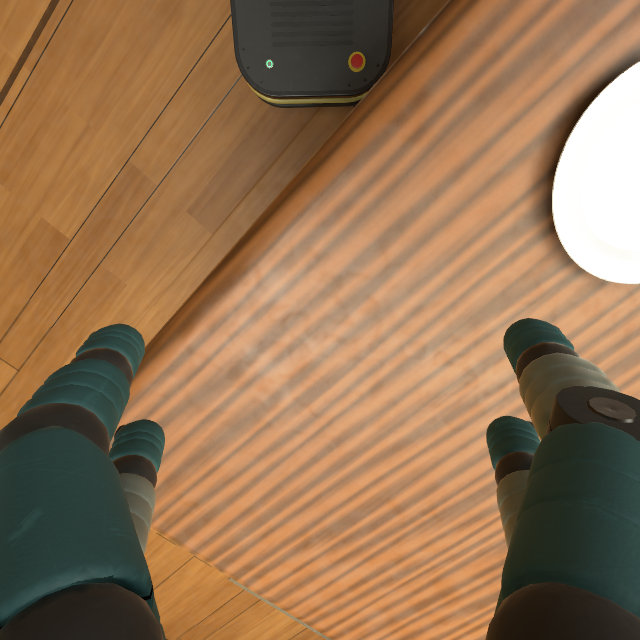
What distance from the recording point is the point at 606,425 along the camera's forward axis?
63 millimetres

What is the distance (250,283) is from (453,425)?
34.5 cm

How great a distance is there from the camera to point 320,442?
53.3 cm

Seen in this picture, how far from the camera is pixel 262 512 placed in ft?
1.918

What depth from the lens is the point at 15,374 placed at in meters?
1.669

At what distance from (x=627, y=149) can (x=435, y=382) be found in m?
0.332

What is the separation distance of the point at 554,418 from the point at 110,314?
1.760 m

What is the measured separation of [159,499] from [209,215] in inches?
42.91

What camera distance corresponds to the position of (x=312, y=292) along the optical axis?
0.451 metres

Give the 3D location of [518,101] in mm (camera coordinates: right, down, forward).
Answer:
(204, -224, 375)

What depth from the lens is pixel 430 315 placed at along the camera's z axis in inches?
18.12

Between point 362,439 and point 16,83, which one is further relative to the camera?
point 16,83

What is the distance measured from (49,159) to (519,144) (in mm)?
1586

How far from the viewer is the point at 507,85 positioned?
370mm

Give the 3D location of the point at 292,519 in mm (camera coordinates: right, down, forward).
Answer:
(-44, 322, 589)

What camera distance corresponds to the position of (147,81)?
49.12 inches

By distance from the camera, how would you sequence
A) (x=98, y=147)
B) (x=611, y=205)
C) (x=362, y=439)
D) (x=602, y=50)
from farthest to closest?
(x=98, y=147) > (x=362, y=439) > (x=611, y=205) > (x=602, y=50)

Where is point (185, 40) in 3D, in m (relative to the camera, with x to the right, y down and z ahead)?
(-0.443, -0.921, 1.204)

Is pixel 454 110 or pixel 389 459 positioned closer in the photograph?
pixel 454 110

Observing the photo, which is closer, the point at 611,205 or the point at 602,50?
the point at 602,50

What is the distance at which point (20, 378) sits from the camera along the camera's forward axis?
5.501 feet

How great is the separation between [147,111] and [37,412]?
1526 mm

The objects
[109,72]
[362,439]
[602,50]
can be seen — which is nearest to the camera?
[602,50]
